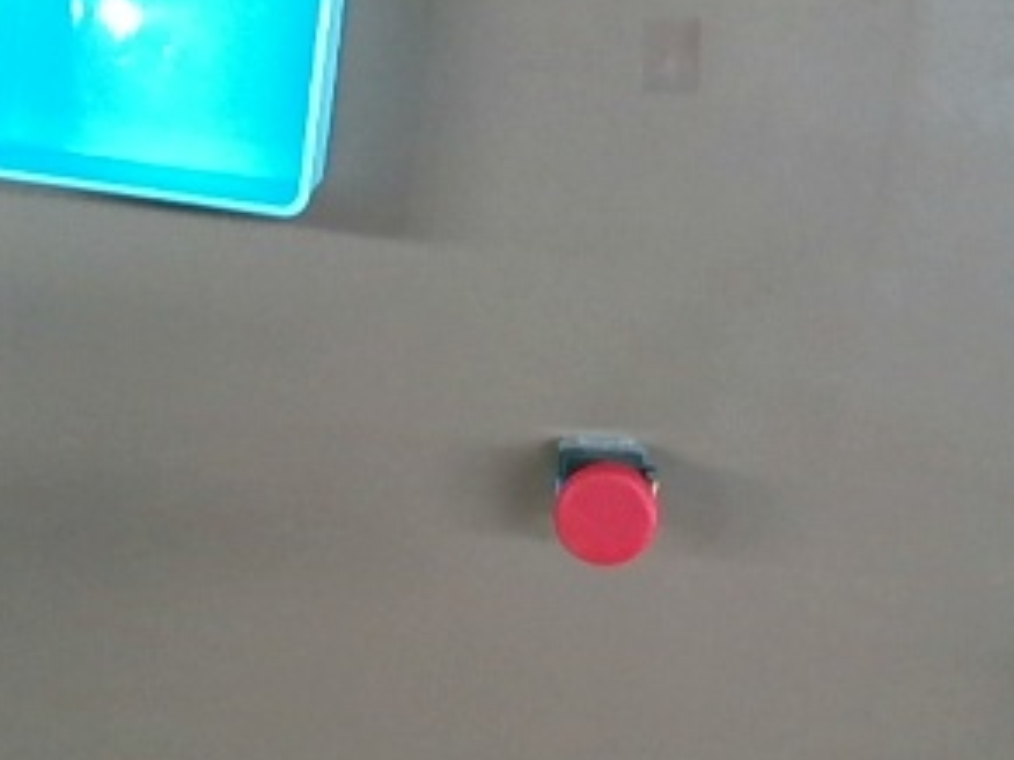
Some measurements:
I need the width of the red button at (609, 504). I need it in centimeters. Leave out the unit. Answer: 3.9
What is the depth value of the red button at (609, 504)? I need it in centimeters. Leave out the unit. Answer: 50.1
